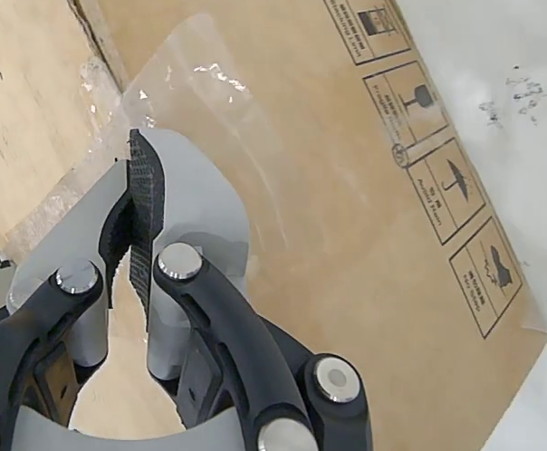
Q1. Is the box seen at (369, 195) nearer the camera than pixel (40, 44), or is it the reverse?
A1. pixel (40, 44)

Q2. Tell me whether pixel (150, 47) is closer to the camera than pixel (319, 123). Return a boolean.
A2. true

Q3. If I drew a straight line from the box seen at (369, 195) to pixel (150, 47), how long would it be? No need to be exact. Write numbers in words.
A3. four inches

Q4. the depth at pixel (335, 23)? No need to be exact. Write numbers in words.
A4. seven inches

